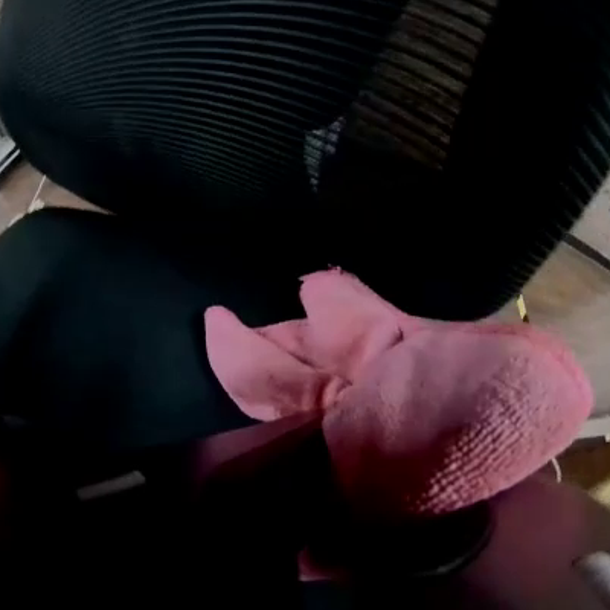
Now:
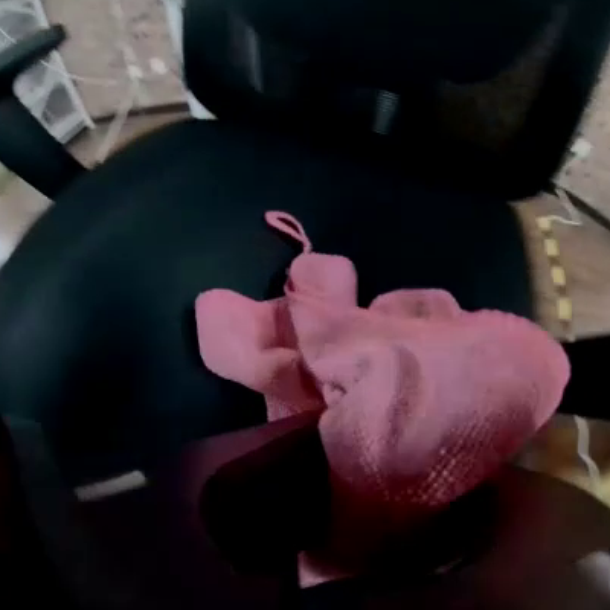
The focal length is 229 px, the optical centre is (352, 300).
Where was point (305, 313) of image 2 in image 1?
moved
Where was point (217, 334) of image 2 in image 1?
moved
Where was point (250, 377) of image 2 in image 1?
moved
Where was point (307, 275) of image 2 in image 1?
moved
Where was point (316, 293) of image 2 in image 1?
moved
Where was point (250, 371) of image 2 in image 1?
moved
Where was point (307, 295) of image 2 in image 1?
moved
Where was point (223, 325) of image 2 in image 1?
moved
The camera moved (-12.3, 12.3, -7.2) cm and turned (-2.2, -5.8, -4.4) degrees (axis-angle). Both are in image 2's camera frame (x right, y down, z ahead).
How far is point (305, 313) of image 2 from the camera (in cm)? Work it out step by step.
Same point in image 1: it moved, so can't triangulate
Estimated depth ~ 11.7 cm
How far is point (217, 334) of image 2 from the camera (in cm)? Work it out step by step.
Same point in image 1: it moved, so can't triangulate
Estimated depth ~ 11.8 cm
